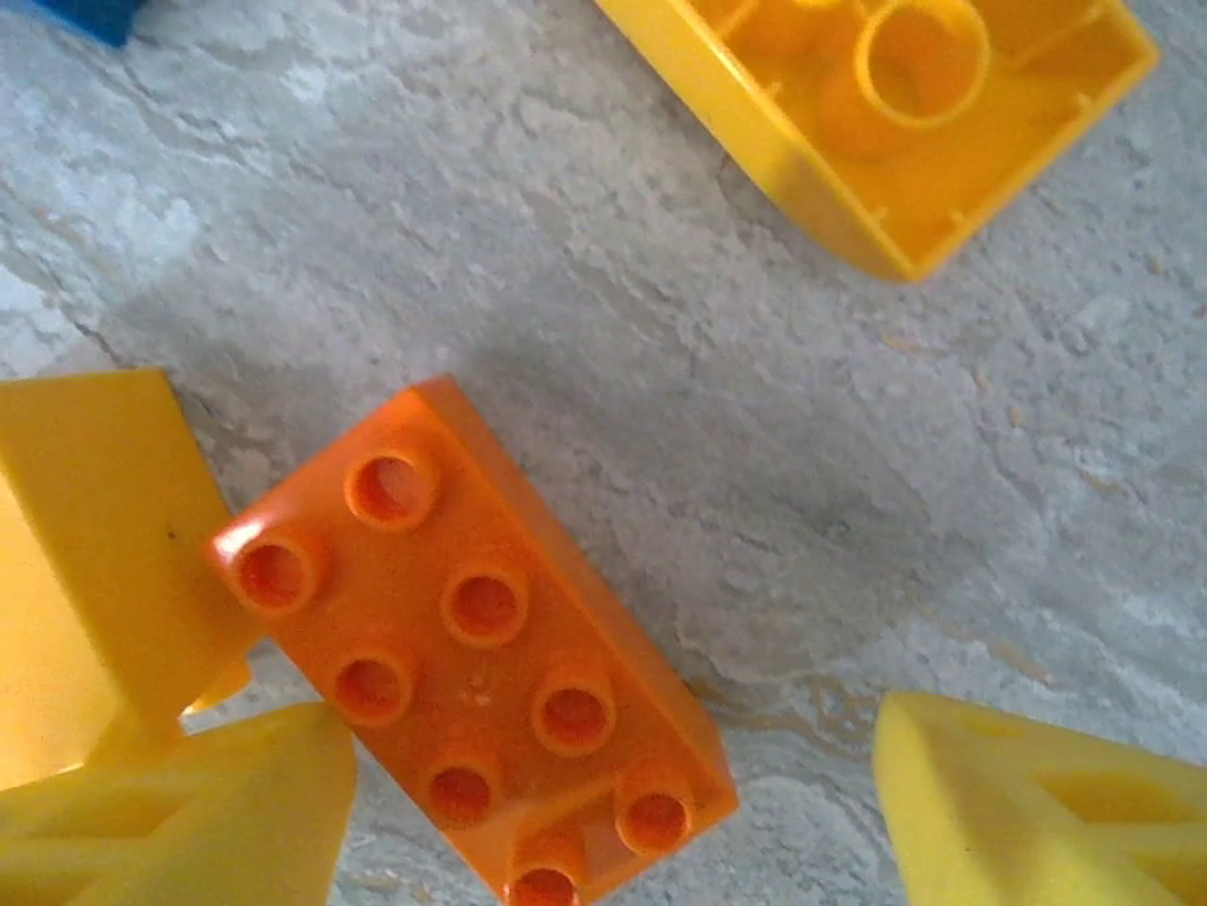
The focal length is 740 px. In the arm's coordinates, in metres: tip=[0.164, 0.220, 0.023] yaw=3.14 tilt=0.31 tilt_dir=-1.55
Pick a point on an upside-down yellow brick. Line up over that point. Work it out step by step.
Upside-down yellow brick: at (885, 114)
Spot straight below the gripper: (614, 732)
Gap right in the image ≈ 0.029 m
Gap up in the image ≈ 0.070 m
Image right, in the arm's axes = (cos(yaw), sin(yaw)) = (cos(3.14), sin(3.14)) = (-1.000, 0.002)
Image up, in the arm's axes = (-sin(yaw), cos(yaw)) = (-0.002, -1.000)
Move = gap right × image right + gap up × image up = 0.029 × (-1.000, 0.002) + 0.070 × (-0.002, -1.000) = (-0.029, -0.070) m
Target = tip + move = (0.164, 0.220) + (-0.029, -0.070) = (0.135, 0.150) m
Distance to move = √((-0.029)² + (-0.070)²) = 0.076 m
Lined up to begin with (within 0.02 m)? 0.076 ≥ 0.02, so no
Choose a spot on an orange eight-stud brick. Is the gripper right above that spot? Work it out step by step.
Orange eight-stud brick: at (472, 661)
Spot straight below the gripper: (614, 732)
Gap right in the image ≈ -0.016 m
Gap up in the image ≈ 0.013 m
Image right, in the arm's axes = (cos(yaw), sin(yaw)) = (cos(3.14), sin(3.14)) = (-1.000, 0.002)
Image up, in the arm's axes = (-sin(yaw), cos(yaw)) = (-0.002, -1.000)
Move = gap right × image right + gap up × image up = -0.016 × (-1.000, 0.002) + 0.013 × (-0.002, -1.000) = (0.016, -0.013) m
Target = tip + move = (0.164, 0.220) + (0.016, -0.013) = (0.180, 0.207) m
Distance to move = √(0.016² + (-0.013)²) = 0.021 m
Lined up (within 0.02 m)? 0.021 ≥ 0.02, so no
